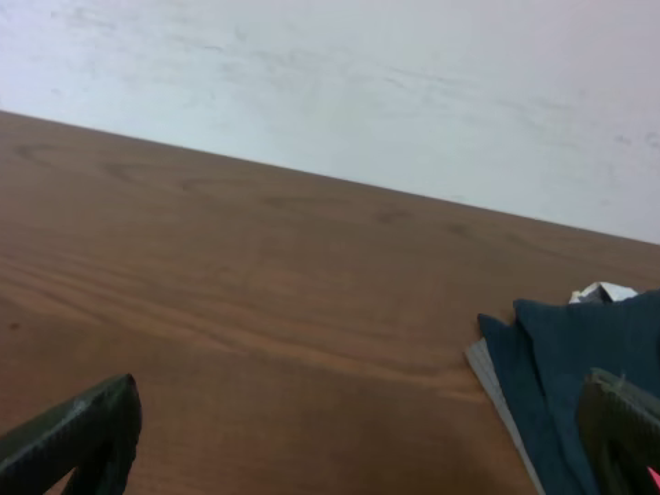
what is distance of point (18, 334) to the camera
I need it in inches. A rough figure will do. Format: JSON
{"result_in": 12}

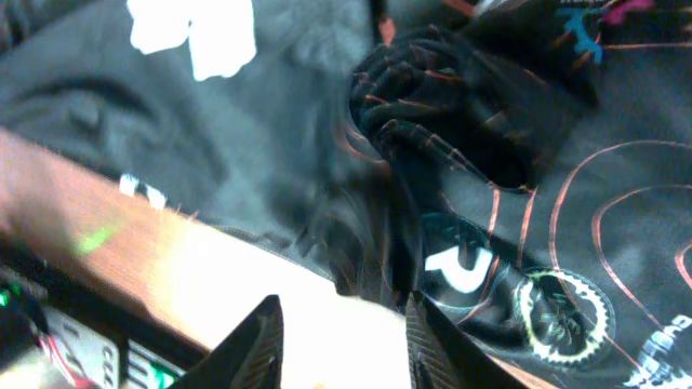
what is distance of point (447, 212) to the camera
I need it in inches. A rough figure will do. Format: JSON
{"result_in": 6}

